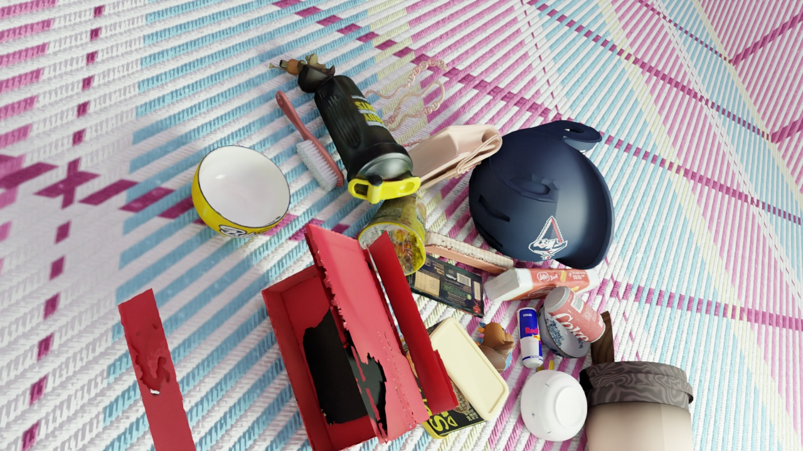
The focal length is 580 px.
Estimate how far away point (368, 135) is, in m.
0.804
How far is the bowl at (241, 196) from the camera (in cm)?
71.3
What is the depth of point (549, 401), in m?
0.840
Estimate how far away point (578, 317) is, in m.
0.915
